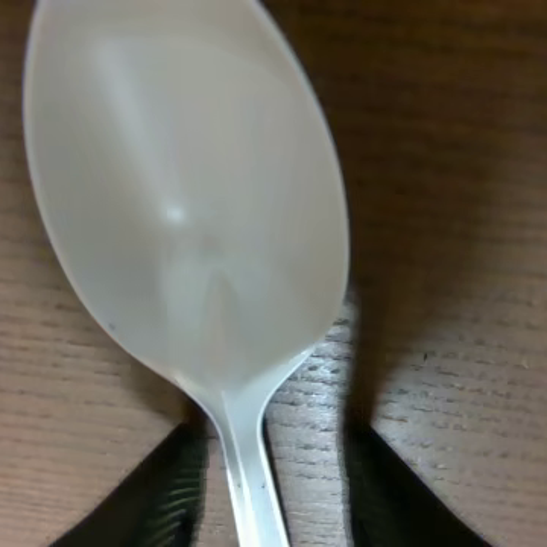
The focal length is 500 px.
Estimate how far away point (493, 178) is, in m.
0.068
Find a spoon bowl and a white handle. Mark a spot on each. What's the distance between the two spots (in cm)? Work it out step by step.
Spoon bowl: pixel (184, 164), depth: about 6.4 cm
White handle: pixel (259, 518), depth: about 10.0 cm
Offset across the image: about 6.4 cm
Depth offset = 10.0 - 6.4 = 3.6 cm
Distance = sqrt(offset across the image^2 + depth offset^2) = sqrt(6.4^2 + 3.6^2) = 7.3 cm
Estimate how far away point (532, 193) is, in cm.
6.9
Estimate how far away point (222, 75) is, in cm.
5.9
